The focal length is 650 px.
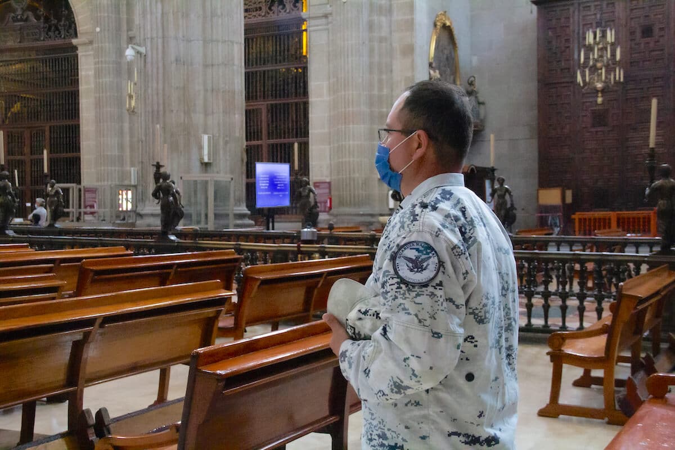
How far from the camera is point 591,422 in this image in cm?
411

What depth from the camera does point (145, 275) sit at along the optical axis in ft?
16.6

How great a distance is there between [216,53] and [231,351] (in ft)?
38.5

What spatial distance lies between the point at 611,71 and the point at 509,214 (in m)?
9.32

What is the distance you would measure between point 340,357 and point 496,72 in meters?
18.6

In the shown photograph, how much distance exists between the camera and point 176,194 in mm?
9047

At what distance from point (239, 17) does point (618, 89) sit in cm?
1031

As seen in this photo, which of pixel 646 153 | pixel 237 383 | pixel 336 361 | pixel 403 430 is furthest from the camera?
pixel 646 153

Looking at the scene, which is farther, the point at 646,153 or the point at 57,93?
the point at 57,93

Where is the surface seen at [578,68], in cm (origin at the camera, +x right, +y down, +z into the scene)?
(649, -420, 1741)

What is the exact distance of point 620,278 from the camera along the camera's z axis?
6.16 meters

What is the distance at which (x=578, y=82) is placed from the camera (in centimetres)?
1680

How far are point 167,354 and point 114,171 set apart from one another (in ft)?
50.0

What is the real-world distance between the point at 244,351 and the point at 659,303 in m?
4.19

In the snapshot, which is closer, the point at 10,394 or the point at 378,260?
the point at 378,260

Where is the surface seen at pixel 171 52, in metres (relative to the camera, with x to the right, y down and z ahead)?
(-3.26, -3.39, 12.73)

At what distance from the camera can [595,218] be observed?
16.1m

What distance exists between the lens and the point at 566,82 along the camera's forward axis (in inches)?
697

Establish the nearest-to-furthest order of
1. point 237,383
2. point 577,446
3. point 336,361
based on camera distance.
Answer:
point 237,383 < point 336,361 < point 577,446

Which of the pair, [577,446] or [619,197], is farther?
[619,197]

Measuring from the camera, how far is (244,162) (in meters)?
13.2

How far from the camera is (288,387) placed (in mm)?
2377

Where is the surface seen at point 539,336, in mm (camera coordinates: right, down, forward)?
(1986, 1094, 6367)
